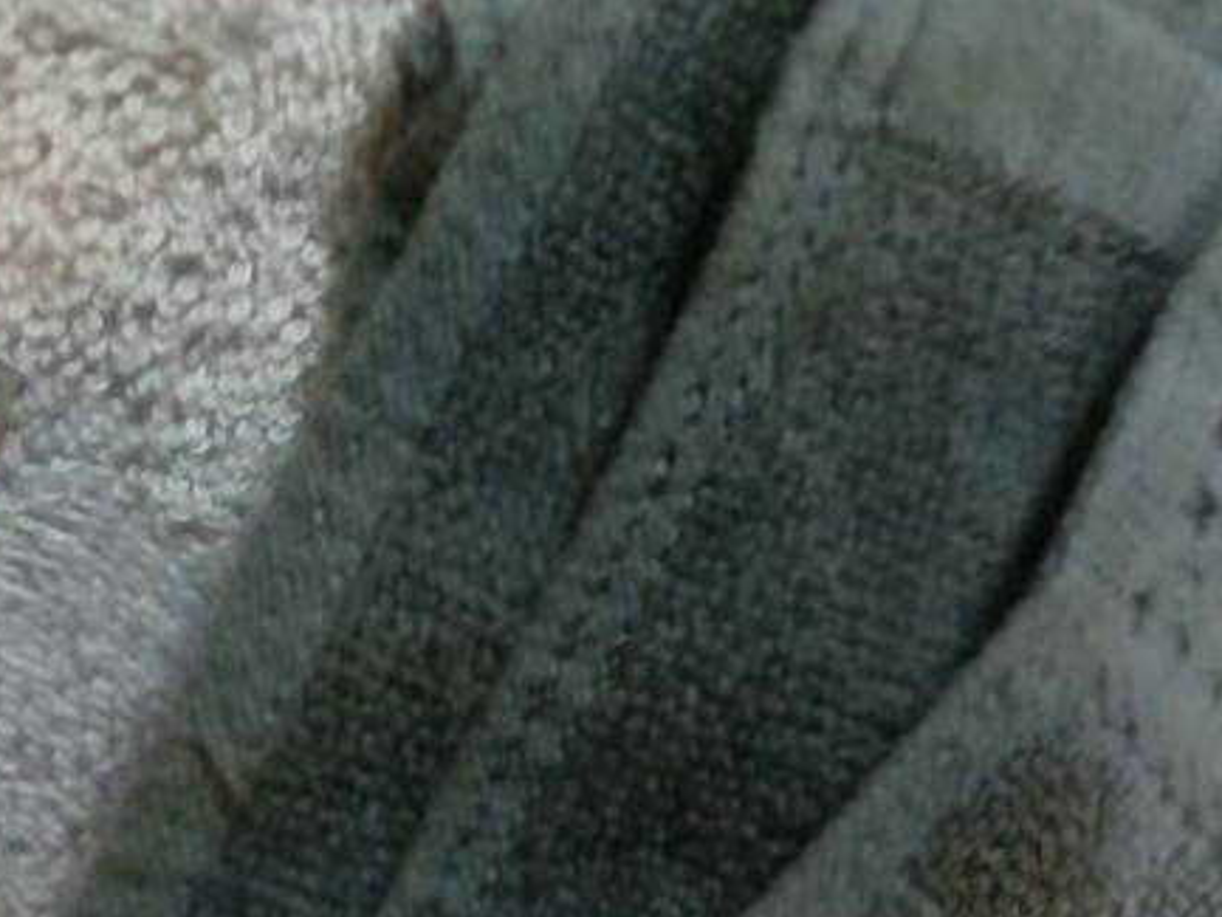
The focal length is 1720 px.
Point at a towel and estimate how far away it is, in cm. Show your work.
Location: (980, 190)
Edges: (582, 526), (910, 726)
Span in the image = √((910 - 582)² + (726 - 526)²) = 384 px
Physical span ≈ 3.3 cm
Distance from the camera = focal length · physical span / span in the image = 1720 · 3.3 / 384 = 14.8 cm
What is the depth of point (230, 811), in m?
0.141
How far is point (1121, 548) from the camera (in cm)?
14.4
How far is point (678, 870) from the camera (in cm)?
14.6
